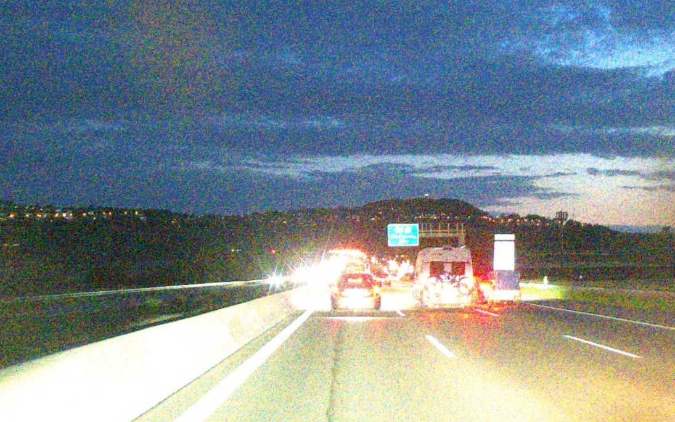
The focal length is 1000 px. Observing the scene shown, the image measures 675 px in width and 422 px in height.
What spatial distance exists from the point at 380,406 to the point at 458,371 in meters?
4.29

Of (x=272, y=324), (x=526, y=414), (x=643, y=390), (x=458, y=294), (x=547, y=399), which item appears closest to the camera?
(x=526, y=414)

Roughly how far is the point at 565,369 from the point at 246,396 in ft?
18.8

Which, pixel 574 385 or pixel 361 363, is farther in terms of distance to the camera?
pixel 361 363

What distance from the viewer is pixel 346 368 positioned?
51.5 feet

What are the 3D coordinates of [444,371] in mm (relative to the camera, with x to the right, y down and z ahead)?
(1673, 2387, 15426)

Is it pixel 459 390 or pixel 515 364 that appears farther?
pixel 515 364

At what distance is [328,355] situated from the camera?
18369 mm

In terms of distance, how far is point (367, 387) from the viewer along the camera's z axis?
13137 mm

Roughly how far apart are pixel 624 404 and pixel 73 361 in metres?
6.26

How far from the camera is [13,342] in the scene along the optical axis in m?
10.7

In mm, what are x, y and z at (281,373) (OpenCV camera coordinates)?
(-841, 2328, 14891)

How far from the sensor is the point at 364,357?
17658 millimetres

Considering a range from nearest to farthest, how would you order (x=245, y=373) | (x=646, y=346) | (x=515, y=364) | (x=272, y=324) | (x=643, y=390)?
(x=643, y=390) → (x=245, y=373) → (x=515, y=364) → (x=646, y=346) → (x=272, y=324)

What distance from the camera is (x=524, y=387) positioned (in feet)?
42.8

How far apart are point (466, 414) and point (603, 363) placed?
6751 mm

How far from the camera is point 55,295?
74266mm

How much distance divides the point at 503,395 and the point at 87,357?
5.45 meters

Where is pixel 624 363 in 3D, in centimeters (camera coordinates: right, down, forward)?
(486, 245, 1654)

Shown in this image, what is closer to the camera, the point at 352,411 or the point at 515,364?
the point at 352,411

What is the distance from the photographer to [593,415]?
1057 centimetres

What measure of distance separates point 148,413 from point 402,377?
460cm

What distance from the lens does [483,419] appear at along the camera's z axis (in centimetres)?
1030
